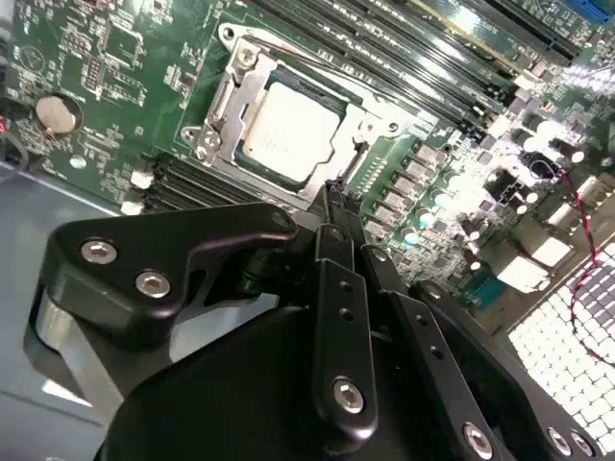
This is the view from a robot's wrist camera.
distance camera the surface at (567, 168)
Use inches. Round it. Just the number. 8
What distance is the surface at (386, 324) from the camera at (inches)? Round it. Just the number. 4
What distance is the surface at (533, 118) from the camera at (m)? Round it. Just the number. 0.19
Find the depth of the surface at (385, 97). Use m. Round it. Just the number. 0.19
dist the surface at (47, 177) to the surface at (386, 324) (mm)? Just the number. 216
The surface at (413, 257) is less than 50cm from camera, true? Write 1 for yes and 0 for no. 1
